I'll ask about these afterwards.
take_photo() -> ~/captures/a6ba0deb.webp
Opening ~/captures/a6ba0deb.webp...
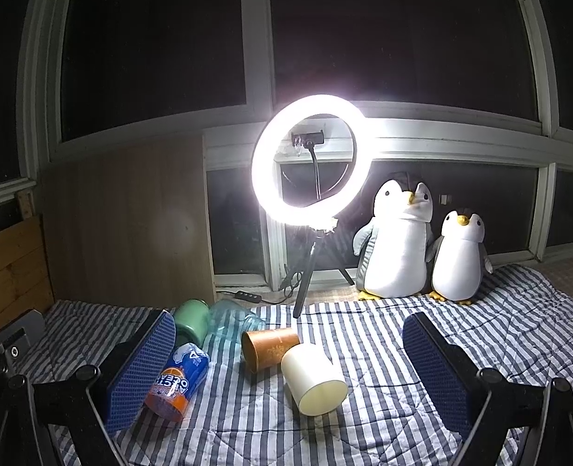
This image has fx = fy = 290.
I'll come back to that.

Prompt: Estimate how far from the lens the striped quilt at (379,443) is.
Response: 12 inches

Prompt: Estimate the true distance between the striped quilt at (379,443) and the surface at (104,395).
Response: 15 inches

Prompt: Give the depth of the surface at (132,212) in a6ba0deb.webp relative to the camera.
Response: 25 inches

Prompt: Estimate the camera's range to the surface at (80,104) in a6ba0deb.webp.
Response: 25 inches

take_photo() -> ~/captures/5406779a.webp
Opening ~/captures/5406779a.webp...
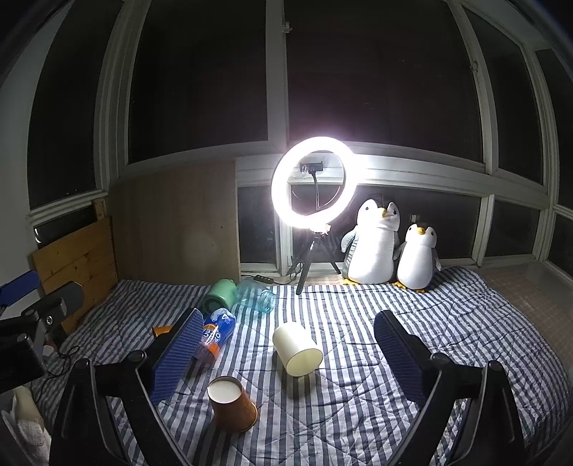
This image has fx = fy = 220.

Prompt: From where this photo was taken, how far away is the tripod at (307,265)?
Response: 28 inches

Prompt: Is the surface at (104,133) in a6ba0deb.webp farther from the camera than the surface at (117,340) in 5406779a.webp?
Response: yes

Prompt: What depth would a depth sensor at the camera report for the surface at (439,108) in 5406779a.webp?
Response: 24 inches

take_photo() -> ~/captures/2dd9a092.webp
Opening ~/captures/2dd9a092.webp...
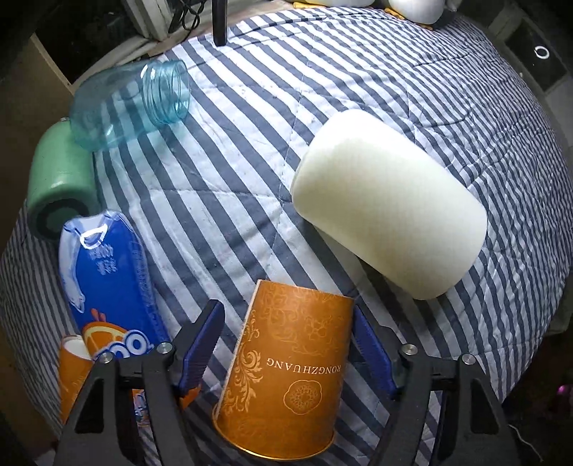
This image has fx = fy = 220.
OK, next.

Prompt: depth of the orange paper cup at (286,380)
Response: 3 inches

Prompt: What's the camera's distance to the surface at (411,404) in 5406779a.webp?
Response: 11 inches

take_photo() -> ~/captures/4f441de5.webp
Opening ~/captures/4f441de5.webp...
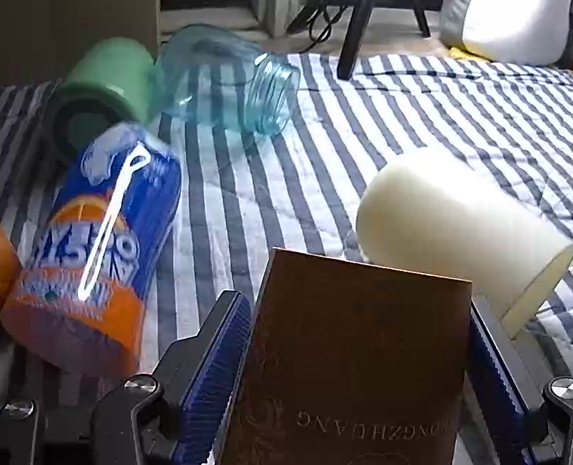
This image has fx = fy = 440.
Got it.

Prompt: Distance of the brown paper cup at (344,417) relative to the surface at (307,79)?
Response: 15 inches

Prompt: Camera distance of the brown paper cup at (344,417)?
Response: 4 inches

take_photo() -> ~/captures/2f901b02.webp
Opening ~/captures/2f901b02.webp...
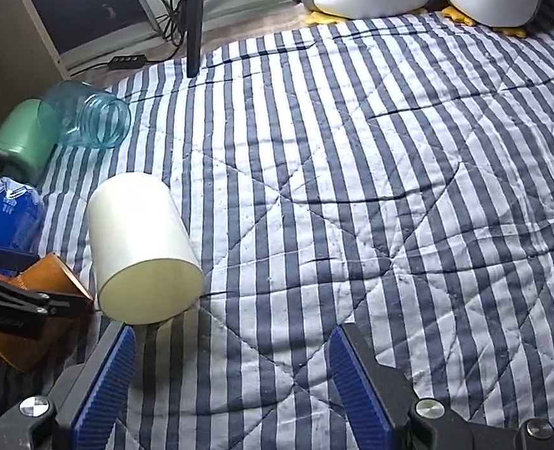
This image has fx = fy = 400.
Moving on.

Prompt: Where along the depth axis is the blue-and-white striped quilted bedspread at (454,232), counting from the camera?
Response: 11 inches

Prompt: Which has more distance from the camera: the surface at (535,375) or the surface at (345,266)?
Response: the surface at (345,266)

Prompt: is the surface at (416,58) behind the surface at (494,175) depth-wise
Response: yes

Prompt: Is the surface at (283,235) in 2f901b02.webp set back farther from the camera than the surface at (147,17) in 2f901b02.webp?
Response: no

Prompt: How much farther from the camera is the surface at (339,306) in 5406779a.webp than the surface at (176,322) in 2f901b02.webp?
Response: 12 inches

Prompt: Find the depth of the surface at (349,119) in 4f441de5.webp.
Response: 14 inches

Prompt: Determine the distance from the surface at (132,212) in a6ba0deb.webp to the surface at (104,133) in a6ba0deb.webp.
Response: 10 inches

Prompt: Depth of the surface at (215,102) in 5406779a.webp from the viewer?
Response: 25 inches

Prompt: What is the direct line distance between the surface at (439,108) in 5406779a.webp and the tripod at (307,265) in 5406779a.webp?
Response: 33 inches

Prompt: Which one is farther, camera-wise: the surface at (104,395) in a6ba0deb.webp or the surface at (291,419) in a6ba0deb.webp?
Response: the surface at (291,419) in a6ba0deb.webp

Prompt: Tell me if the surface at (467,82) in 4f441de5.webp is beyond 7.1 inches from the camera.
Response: yes

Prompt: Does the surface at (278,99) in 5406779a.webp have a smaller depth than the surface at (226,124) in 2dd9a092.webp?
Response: no

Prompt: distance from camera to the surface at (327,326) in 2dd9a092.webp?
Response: 4 inches

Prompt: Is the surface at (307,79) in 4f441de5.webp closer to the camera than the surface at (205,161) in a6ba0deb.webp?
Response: yes

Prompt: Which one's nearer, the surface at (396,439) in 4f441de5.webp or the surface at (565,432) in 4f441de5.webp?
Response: the surface at (565,432) in 4f441de5.webp

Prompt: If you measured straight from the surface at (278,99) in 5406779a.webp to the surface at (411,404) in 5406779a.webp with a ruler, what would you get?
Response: 35 inches

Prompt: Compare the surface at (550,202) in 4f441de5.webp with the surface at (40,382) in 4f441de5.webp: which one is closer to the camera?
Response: the surface at (40,382) in 4f441de5.webp

